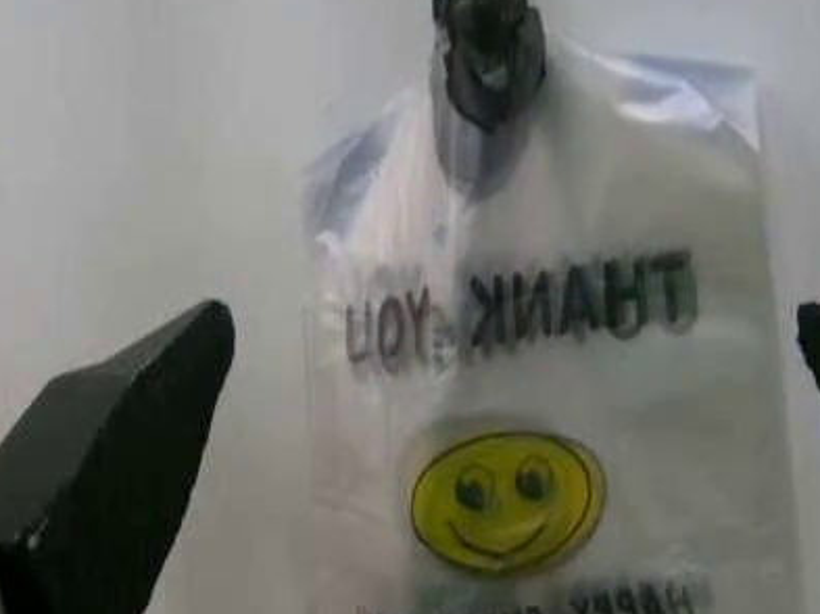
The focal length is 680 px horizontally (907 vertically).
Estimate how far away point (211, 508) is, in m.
0.575
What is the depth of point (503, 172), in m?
0.385
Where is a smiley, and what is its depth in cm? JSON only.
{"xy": [505, 504], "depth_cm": 38.2}
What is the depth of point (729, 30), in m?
0.366
